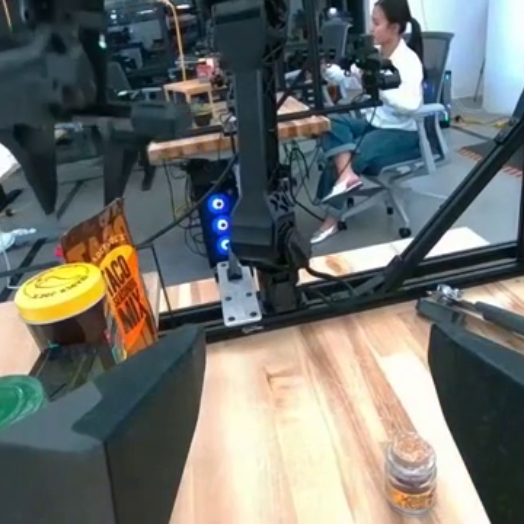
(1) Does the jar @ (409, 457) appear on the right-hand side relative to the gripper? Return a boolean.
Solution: True
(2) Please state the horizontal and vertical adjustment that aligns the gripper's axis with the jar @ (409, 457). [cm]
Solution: Right 9.0cm, down 21.1cm.
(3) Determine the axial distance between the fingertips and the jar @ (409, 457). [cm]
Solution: 19.8cm.
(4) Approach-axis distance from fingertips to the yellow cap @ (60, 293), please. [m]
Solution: 0.145m.
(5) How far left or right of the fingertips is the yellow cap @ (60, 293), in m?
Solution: Left 0.135m.
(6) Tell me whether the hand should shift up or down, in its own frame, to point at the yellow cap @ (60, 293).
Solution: Down.
